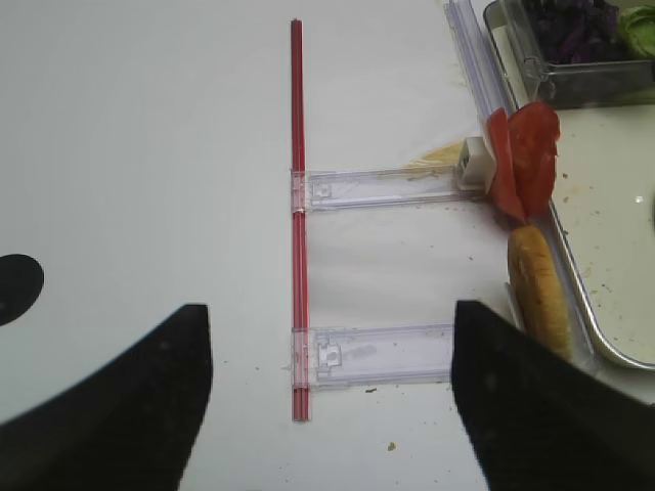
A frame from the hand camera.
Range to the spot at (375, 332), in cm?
approx. 34.0 centimeters
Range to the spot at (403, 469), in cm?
approx. 29.5 centimeters
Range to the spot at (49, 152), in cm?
approx. 44.6 centimeters
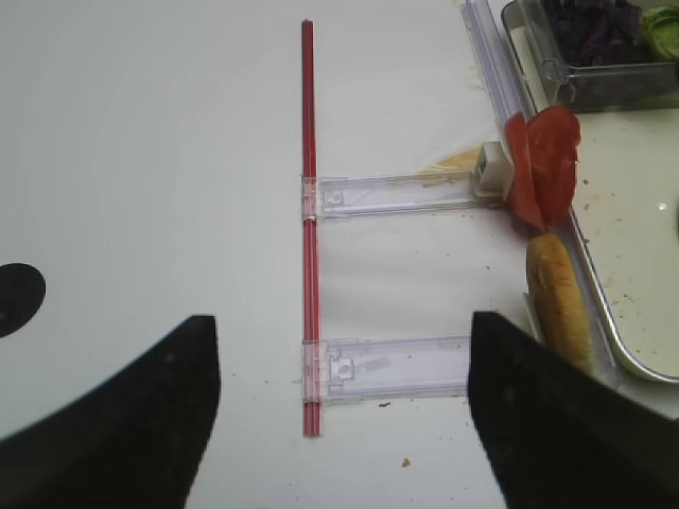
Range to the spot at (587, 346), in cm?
approx. 25.2 centimeters
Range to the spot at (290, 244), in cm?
approx. 38.7 centimeters
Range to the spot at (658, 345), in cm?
approx. 32.8 centimeters
